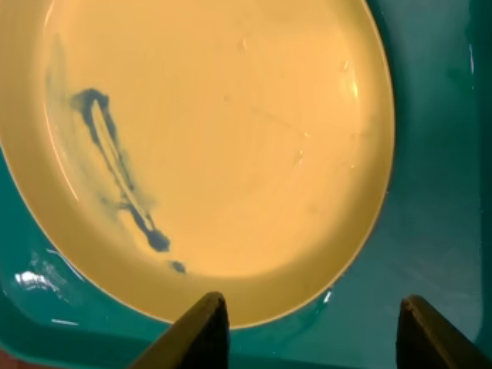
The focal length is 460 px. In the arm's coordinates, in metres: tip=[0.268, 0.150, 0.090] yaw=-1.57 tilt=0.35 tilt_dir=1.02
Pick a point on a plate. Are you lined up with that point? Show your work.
Plate: at (193, 97)
Where the gripper would land: (380, 189)
Offset right in the image: about -0.083 m
Offset up in the image: about 0.030 m
Image right, in the arm's axes = (cos(yaw), sin(yaw)) = (cos(-1.57), sin(-1.57)) = (0.001, -1.000)
Image up, in the arm's axes = (-sin(yaw), cos(yaw)) = (1.000, 0.001)
Move = offset right * image right + offset up * image up = -0.083 * (0.001, -1.000) + 0.030 * (1.000, 0.001) = (0.030, 0.083) m
Goal = tip + move = (0.268, 0.150) + (0.030, 0.083) = (0.298, 0.233) m
Length of the move = sqrt(0.030^2 + 0.083^2) = 0.088 m
Lined up (within 0.02 m)? 0.088 >= 0.02, so no
